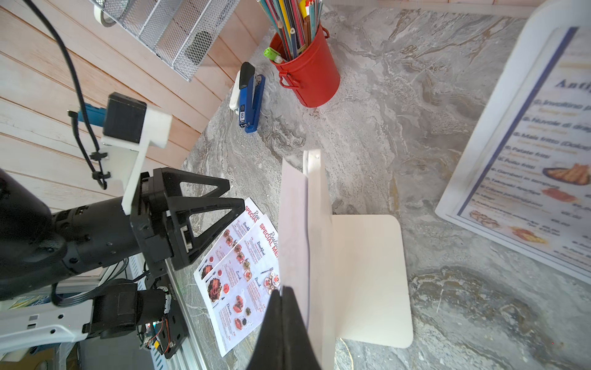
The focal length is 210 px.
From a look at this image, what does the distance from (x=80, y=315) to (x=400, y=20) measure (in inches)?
28.30

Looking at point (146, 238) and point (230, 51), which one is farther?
point (230, 51)

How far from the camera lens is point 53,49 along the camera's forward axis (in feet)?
1.34

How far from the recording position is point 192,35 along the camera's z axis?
0.44 meters

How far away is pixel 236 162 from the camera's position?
0.50 metres

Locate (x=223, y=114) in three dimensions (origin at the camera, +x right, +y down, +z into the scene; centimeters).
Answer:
(-17.1, -17.9, 58.8)

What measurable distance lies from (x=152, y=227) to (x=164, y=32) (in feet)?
1.44

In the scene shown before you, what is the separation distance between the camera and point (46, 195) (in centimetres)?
51.2

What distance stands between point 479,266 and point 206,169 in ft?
1.81

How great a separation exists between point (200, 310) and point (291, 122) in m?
0.41

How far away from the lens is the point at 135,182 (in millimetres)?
180

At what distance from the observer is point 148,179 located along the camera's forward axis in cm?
20.8

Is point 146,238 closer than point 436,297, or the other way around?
point 146,238

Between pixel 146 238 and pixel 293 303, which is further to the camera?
pixel 146 238

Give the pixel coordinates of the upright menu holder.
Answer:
(319,243)

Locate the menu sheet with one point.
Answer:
(292, 224)

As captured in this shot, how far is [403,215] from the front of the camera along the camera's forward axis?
28.7 centimetres

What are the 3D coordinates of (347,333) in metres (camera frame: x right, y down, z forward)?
(0.087, 0.193, 0.283)

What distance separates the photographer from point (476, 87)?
284 millimetres
